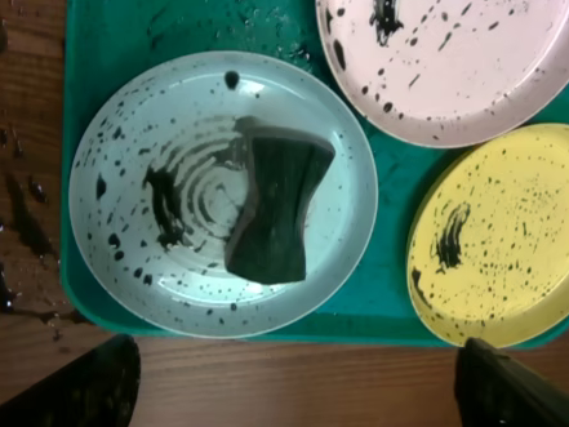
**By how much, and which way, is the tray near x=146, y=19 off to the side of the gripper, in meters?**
0.083 meters left, approximately.

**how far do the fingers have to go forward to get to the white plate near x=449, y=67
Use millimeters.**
Something like 209 millimeters.

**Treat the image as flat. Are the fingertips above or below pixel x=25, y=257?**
In the image, the fingertips are below pixel x=25, y=257.

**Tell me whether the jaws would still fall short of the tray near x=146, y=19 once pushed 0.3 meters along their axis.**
No

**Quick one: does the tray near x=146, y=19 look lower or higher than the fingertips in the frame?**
In the frame, the tray near x=146, y=19 appears higher than the fingertips.

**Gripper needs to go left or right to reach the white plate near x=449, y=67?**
Looks like right.

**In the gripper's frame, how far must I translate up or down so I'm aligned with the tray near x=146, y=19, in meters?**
Go 0.065 meters up.

